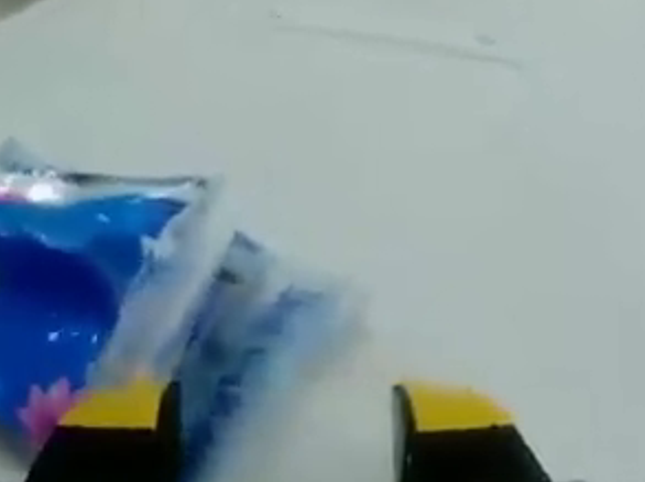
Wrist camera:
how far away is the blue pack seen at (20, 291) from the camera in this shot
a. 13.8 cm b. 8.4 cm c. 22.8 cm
a
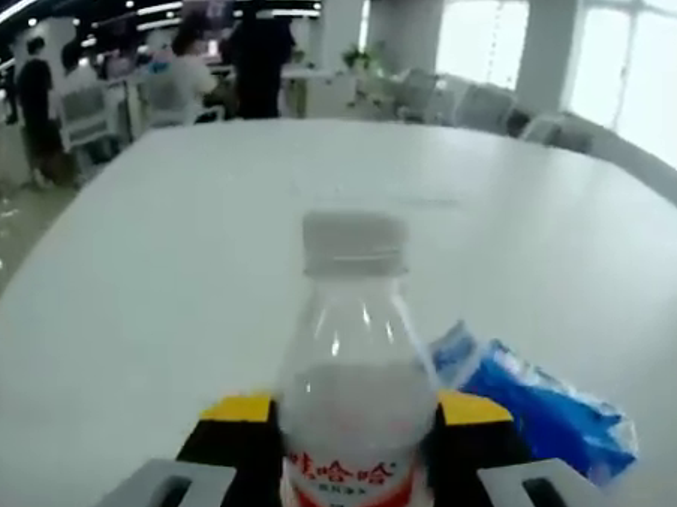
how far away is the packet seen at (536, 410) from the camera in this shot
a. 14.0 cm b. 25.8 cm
a
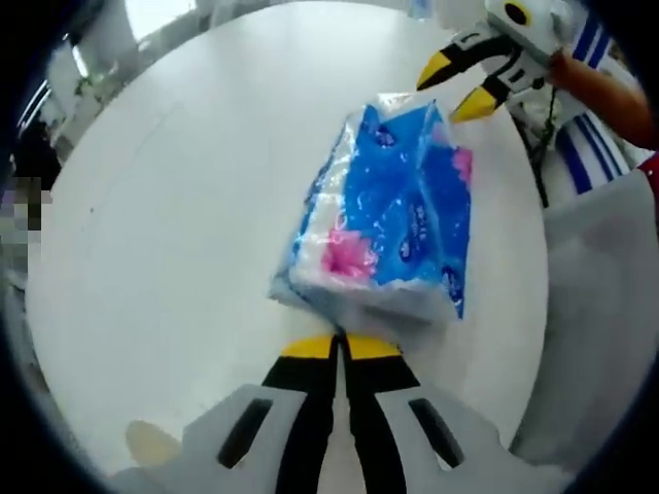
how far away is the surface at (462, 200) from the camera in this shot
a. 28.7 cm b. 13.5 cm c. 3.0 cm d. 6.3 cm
b
